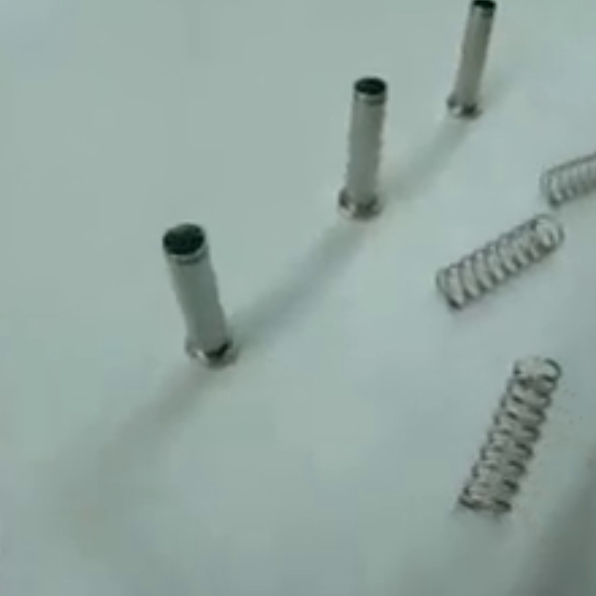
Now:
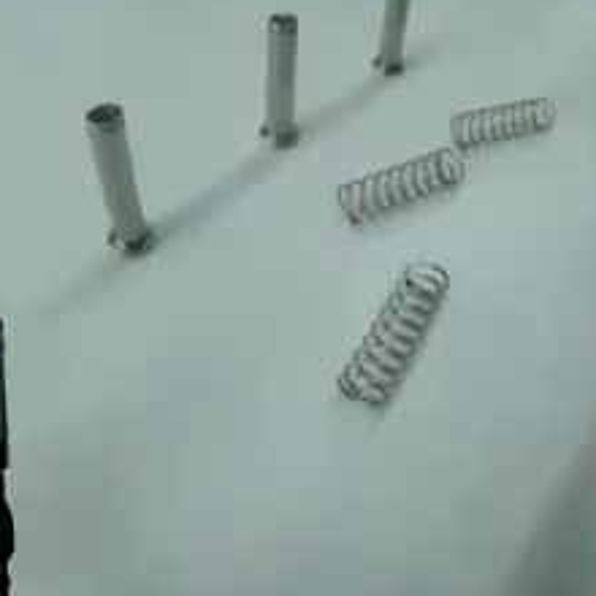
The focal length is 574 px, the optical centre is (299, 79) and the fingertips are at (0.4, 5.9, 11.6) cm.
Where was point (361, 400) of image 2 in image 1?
[484, 512]
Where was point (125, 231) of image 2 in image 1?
[205, 341]
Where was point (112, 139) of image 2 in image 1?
[194, 269]
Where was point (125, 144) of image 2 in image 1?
[210, 273]
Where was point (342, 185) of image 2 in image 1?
[441, 269]
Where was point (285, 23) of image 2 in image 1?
[372, 91]
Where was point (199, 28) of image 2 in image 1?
[248, 65]
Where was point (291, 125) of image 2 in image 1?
[372, 194]
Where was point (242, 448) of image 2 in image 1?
[364, 575]
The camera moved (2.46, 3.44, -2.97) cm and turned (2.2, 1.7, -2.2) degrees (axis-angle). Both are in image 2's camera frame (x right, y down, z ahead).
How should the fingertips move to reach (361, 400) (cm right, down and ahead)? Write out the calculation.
In image 1: (484, 512)
Lens distortion: too large to triangulate
Estimated depth ≈ 15.2 cm
Right of the camera ≈ 1.9 cm
Down from the camera ≈ 9.6 cm
Offset = (right, down, depth) - fingertips = (1.9, 9.6, 15.2) - (0.4, 5.9, 11.6) = (1.5, 3.7, 3.6) cm
Between the fingers? no
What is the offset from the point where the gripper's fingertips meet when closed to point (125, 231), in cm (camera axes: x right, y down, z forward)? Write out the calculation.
In image 1: (205, 341)
Lens distortion: too large to triangulate
Estimated depth ≈ 18.7 cm
Right of the camera ≈ -6.0 cm
Down from the camera ≈ 5.3 cm
Offset = (right, down, depth) - fingertips = (-6.0, 5.3, 18.7) - (0.4, 5.9, 11.6) = (-6.4, -0.6, 7.1) cm
Between the fingers? no
